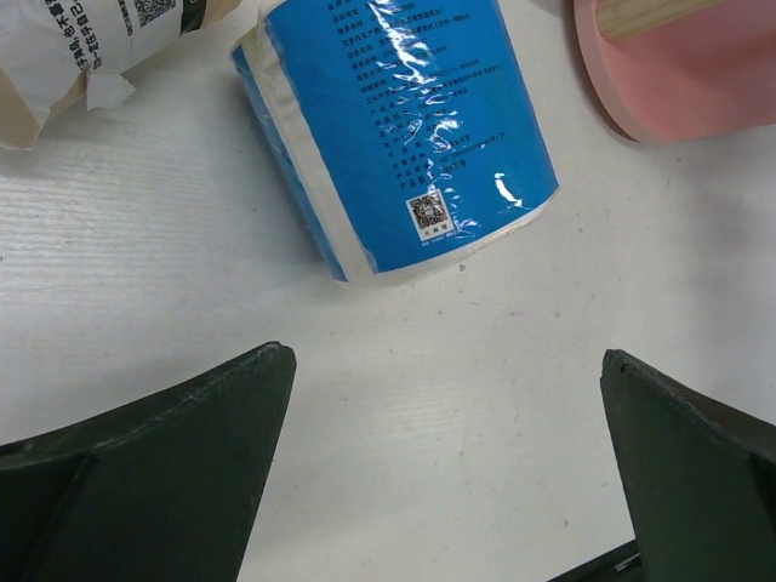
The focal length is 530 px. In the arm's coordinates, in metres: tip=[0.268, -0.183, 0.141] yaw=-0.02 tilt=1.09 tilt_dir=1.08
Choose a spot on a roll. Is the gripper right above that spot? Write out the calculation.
Roll: at (384, 87)
Where the gripper would land: (274, 338)
Offset right in the image ≈ -0.003 m
Offset up in the image ≈ 0.087 m
Image right, in the arm's axes = (cos(yaw), sin(yaw)) = (cos(-0.02), sin(-0.02)) = (1.000, -0.020)
Image up, in the arm's axes = (-sin(yaw), cos(yaw)) = (0.020, 1.000)
Move = offset right × image right + offset up × image up = -0.003 × (1.000, -0.020) + 0.087 × (0.020, 1.000) = (-0.001, 0.087) m
New position = tip + move = (0.268, -0.183) + (-0.001, 0.087) = (0.267, -0.096) m
Distance to move = √((-0.001)² + 0.087²) = 0.087 m
Lined up (within 0.02 m)? 0.087 ≥ 0.02, so no
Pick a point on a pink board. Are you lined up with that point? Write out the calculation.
Pink board: at (699, 79)
Where the gripper would land: (274, 338)
Offset right in the image ≈ 0.350 m
Offset up in the image ≈ 0.216 m
Image right, in the arm's axes = (cos(yaw), sin(yaw)) = (cos(-0.02), sin(-0.02)) = (1.000, -0.020)
Image up, in the arm's axes = (-sin(yaw), cos(yaw)) = (0.020, 1.000)
Move = offset right × image right + offset up × image up = 0.350 × (1.000, -0.020) + 0.216 × (0.020, 1.000) = (0.354, 0.209) m
New position = tip + move = (0.268, -0.183) + (0.354, 0.209) = (0.622, 0.026) m
Distance to move = √(0.354² + 0.209²) = 0.411 m
Lined up (within 0.02 m)? 0.411 ≥ 0.02, so no
